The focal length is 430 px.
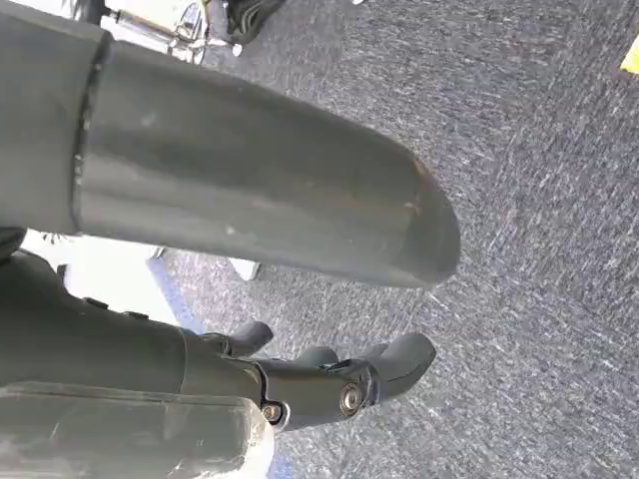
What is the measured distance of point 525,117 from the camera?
78.5 cm

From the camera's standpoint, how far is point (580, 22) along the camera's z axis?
2.375ft

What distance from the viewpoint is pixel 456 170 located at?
88.5 centimetres

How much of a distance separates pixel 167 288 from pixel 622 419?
1.679 m

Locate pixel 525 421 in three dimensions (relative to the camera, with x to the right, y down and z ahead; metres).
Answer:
(0.365, 0.324, 0.760)

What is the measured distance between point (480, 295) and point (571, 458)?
0.302 meters

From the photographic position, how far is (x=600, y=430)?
26.62 inches

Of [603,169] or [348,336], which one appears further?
[348,336]

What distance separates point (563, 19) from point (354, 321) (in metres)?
0.752

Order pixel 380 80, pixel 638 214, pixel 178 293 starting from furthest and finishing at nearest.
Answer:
pixel 178 293 → pixel 380 80 → pixel 638 214

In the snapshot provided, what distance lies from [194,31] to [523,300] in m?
1.578

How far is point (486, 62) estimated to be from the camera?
84.4 cm

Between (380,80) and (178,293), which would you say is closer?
(380,80)

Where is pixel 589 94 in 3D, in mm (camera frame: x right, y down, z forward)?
(444, -239, 709)

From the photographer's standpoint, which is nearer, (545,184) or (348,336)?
(545,184)

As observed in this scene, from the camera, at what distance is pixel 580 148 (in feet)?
2.350

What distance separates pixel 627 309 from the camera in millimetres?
656

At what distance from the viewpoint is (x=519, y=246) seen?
30.79 inches

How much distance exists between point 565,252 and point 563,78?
0.301 metres

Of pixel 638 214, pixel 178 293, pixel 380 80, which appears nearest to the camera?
pixel 638 214

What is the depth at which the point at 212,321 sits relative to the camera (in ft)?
5.227

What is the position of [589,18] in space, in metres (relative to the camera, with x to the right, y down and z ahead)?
(0.448, -0.367, 0.714)

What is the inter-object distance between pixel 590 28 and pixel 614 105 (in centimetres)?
14.1
